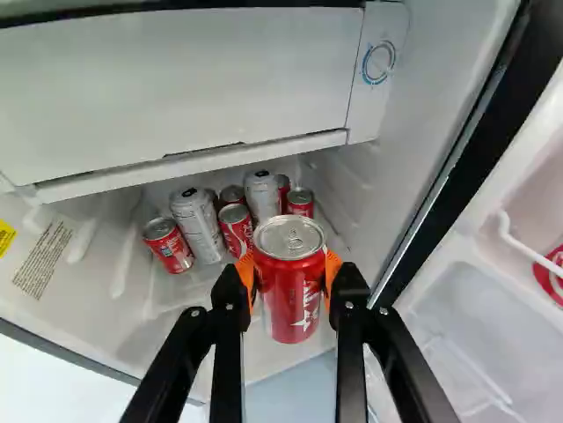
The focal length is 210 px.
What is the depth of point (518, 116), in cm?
15.2
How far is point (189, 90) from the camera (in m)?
0.178
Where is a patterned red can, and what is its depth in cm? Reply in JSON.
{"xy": [235, 222], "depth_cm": 37.0}
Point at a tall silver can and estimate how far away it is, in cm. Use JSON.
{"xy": [192, 209], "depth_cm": 32.9}
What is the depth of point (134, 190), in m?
0.425
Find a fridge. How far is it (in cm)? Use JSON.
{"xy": [413, 112], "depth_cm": 22.3}
